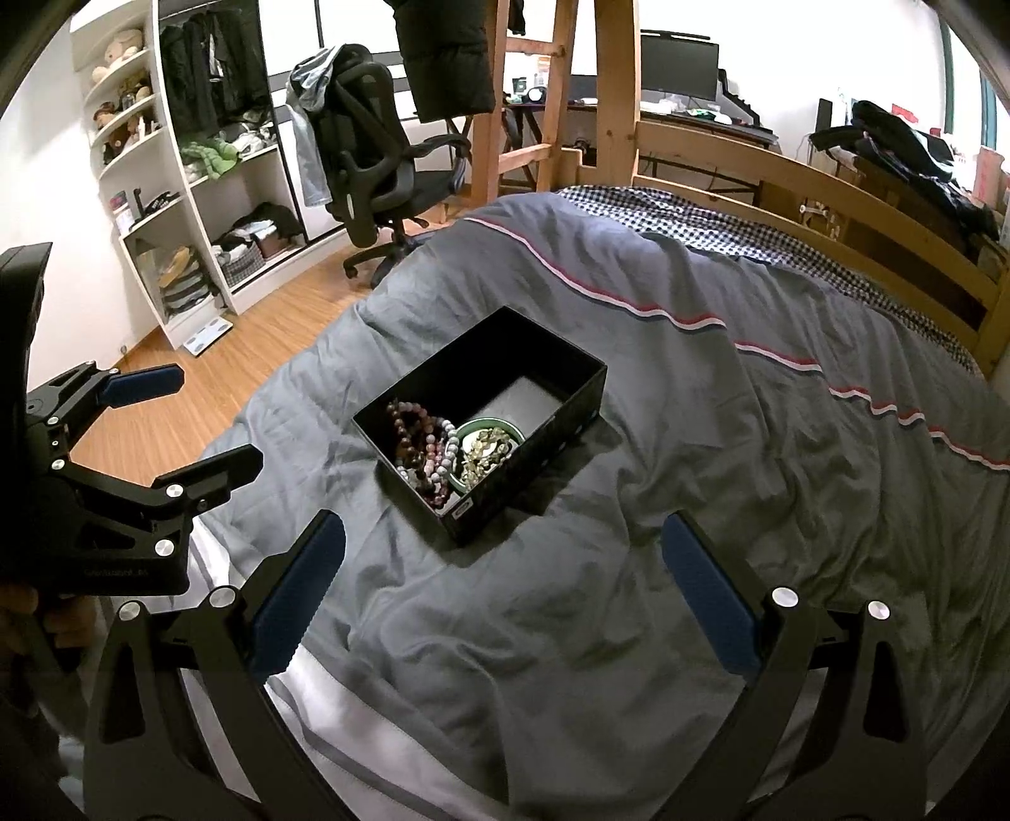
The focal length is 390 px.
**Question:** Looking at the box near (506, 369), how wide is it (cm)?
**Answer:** It's about 13.2cm across.

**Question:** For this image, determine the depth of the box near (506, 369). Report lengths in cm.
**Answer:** Estimated at 39.2cm.

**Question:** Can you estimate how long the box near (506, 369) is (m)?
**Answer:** Around 0.195m, longest side.

